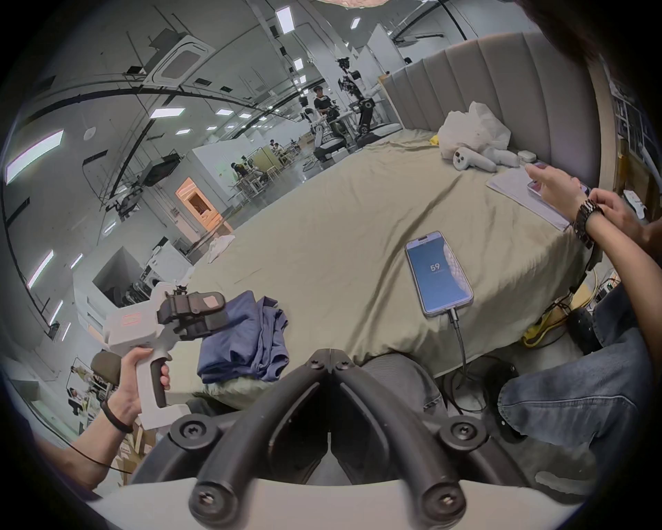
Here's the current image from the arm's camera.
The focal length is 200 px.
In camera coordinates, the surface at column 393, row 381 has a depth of 21.0 cm.
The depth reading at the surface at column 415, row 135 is 76.7 cm.
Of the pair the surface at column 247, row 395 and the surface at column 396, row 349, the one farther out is the surface at column 247, row 395.
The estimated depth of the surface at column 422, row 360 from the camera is 25.1 cm.
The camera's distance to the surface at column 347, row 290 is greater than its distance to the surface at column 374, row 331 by 8.2 cm.
